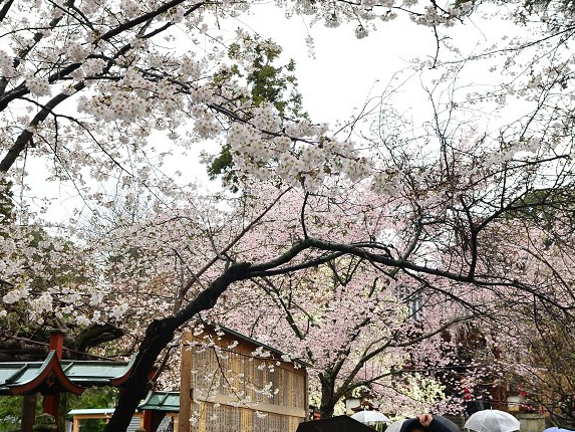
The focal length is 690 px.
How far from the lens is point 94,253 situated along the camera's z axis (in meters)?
10.5

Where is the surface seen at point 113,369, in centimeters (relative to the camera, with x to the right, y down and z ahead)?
(-254, 223, 1018)

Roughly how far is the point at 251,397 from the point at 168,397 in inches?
133

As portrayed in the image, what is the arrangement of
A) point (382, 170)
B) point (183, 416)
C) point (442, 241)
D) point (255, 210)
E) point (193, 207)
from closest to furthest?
point (382, 170) < point (183, 416) < point (442, 241) < point (193, 207) < point (255, 210)

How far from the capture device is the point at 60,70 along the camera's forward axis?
4.49 metres

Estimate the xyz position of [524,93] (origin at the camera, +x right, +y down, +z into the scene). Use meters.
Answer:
(2.21, -1.14, 6.41)

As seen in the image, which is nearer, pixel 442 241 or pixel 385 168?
pixel 385 168

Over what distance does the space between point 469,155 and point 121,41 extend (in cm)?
296

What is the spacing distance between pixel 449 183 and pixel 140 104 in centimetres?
242

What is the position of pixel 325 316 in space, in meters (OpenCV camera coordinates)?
(0.72, 1.90, 13.17)

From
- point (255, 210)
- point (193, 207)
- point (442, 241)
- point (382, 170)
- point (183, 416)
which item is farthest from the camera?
point (255, 210)

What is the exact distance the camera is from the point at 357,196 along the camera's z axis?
12.3 m

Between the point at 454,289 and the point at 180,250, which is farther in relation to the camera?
the point at 454,289

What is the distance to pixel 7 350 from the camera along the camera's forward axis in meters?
14.7

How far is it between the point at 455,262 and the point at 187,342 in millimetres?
2864

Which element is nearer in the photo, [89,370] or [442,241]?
[442,241]

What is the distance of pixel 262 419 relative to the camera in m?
8.29

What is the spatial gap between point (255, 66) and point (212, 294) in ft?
8.09

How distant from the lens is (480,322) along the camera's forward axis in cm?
684

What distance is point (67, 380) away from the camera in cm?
932

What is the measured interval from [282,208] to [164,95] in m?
9.08

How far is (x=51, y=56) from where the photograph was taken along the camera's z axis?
4725 millimetres

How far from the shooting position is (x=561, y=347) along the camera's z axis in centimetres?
914
